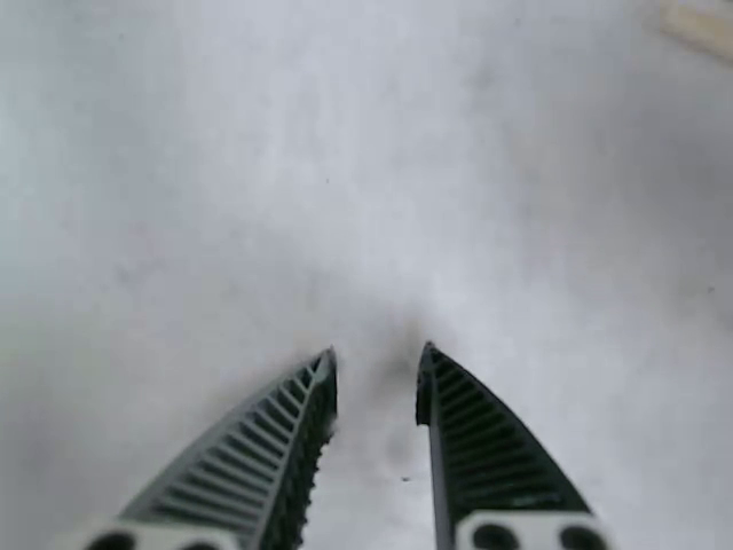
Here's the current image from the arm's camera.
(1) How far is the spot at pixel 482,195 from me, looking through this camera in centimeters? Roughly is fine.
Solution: ~13 cm
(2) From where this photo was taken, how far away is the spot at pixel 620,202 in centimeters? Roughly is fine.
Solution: ~13 cm
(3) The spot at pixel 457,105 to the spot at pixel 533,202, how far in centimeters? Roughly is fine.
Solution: ~3 cm
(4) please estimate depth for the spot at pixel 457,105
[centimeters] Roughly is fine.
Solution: ~13 cm
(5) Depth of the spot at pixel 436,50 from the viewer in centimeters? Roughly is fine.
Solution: ~13 cm
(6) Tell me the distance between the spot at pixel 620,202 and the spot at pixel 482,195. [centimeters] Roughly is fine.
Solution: ~3 cm
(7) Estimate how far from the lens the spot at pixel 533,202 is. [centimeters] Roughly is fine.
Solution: ~13 cm
